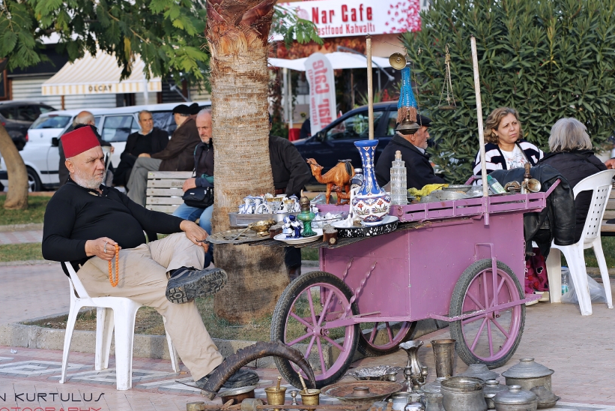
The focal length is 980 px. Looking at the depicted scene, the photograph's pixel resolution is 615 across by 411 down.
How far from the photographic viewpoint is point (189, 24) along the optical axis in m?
13.9

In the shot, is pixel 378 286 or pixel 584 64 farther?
pixel 584 64

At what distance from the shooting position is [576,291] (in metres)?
7.93

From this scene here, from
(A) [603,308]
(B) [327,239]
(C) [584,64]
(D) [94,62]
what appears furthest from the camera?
(D) [94,62]

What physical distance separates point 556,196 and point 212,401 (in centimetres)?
328

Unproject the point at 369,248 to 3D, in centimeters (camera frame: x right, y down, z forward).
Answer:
(40, 28, 639)

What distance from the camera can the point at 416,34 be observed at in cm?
1137

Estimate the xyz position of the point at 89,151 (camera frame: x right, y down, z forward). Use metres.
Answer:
(-1.41, -0.35, 6.33)

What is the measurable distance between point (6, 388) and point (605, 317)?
461cm

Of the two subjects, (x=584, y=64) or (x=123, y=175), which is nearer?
(x=584, y=64)

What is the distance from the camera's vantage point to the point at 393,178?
6.13 m

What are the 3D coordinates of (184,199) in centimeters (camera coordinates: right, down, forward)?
(-118, -6, 942)

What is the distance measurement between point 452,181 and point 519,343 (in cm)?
481

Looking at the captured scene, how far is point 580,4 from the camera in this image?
10.9 meters

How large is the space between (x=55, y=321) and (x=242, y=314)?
5.57 feet

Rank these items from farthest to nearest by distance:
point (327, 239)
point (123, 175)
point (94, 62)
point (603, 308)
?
point (94, 62), point (123, 175), point (603, 308), point (327, 239)

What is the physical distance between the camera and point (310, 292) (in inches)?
237

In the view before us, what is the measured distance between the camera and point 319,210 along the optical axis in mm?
6514

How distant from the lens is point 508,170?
302 inches

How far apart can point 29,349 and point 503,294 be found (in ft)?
11.9

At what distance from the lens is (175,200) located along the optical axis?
10.9m

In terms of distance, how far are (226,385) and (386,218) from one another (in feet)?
4.46

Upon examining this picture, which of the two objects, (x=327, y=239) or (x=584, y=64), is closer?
(x=327, y=239)
